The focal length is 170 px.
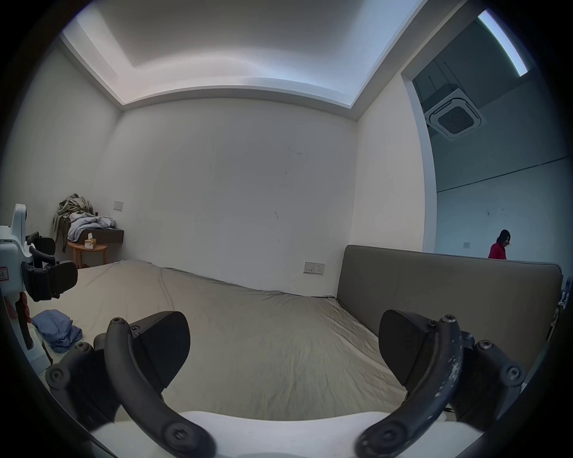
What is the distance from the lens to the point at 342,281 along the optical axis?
1.33 m

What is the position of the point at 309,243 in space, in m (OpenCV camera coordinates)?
(0.193, 0.121, 1.436)

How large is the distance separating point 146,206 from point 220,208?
833 millimetres

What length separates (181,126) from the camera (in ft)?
4.46

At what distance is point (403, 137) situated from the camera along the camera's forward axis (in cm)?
82.4

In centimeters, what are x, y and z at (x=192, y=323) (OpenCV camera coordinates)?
(-44.7, 44.5, 63.7)

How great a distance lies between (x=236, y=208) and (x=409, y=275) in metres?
1.31

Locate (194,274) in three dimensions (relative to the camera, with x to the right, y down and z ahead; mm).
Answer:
(-825, 400, 1331)

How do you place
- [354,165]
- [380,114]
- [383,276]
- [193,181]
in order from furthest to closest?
[354,165]
[193,181]
[380,114]
[383,276]

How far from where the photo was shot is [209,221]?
1366 mm

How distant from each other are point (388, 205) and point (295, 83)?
1.62 m

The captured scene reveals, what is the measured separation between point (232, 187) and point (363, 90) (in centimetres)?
150.6

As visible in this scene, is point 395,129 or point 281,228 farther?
point 281,228

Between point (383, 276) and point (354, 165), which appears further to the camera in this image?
point (354, 165)

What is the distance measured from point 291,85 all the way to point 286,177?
3.664 feet

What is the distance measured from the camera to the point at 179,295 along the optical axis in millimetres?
872

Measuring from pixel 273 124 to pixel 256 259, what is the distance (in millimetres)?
1287

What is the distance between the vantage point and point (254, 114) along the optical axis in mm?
1441

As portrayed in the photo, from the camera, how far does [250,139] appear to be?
1427 mm

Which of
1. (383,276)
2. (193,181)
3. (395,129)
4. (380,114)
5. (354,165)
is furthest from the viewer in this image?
(354,165)

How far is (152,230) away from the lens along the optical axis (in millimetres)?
1301

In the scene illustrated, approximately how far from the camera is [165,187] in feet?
4.36
